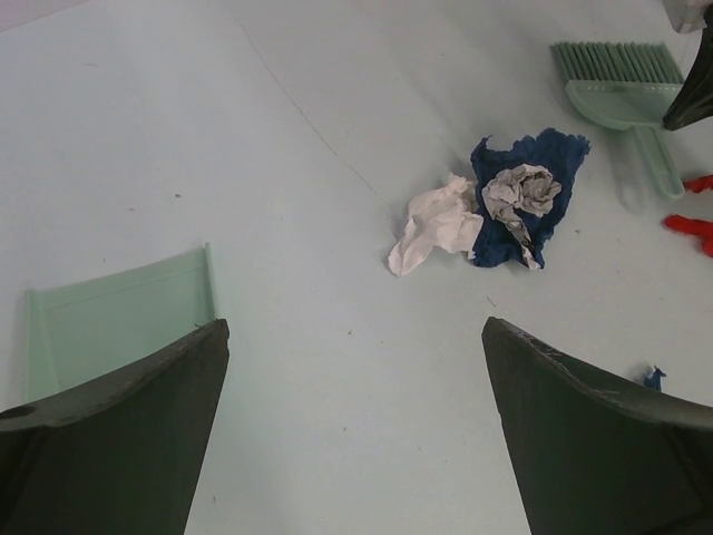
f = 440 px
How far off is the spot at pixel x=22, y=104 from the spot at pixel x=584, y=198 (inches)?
20.1 inches.
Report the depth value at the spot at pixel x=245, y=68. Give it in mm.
413 millimetres.
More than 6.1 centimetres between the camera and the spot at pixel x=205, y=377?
Yes.
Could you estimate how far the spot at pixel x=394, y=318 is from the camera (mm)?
344 millimetres.
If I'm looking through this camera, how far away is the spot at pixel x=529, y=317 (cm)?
35.0 centimetres.
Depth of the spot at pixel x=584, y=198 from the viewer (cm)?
38.6 centimetres.
